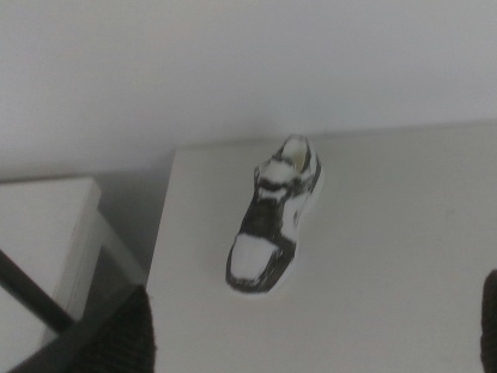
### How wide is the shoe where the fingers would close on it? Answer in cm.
Approx. 4.8 cm.

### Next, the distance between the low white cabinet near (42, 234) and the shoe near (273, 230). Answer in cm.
Approx. 27.4 cm.

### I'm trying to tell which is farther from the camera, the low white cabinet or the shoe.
The low white cabinet.

